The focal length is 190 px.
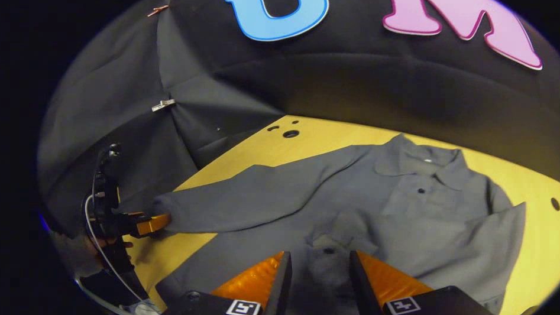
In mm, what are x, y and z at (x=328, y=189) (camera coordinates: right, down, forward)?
(91, 68, 344)

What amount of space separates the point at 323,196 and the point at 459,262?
26.6cm

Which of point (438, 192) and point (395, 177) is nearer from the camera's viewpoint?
point (438, 192)

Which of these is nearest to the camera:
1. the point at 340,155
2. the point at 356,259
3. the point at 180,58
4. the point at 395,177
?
the point at 356,259

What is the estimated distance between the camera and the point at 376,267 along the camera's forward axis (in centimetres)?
9.2

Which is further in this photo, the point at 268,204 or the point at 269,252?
the point at 268,204

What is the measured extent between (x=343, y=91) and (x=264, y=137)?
0.296 metres

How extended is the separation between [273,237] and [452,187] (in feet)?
1.135

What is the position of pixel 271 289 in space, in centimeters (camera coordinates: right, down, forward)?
(-0.9, 8.1, 8.1)

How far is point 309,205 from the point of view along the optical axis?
0.317 m

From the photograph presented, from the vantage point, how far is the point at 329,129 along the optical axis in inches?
22.58

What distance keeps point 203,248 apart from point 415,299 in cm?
31.2

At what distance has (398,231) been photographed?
0.211m

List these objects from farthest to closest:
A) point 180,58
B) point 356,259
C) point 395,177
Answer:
point 180,58
point 395,177
point 356,259

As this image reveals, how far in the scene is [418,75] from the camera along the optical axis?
29.1 cm

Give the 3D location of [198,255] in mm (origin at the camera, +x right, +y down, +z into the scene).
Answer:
(-144, 176, 256)

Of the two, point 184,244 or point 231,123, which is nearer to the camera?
point 184,244

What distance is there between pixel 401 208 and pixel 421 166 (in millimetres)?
141

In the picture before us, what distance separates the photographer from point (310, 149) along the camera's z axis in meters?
0.493

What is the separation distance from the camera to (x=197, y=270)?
22.5 cm

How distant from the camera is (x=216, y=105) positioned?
2.338ft

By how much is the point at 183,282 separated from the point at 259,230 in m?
0.169

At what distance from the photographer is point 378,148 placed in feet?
1.345
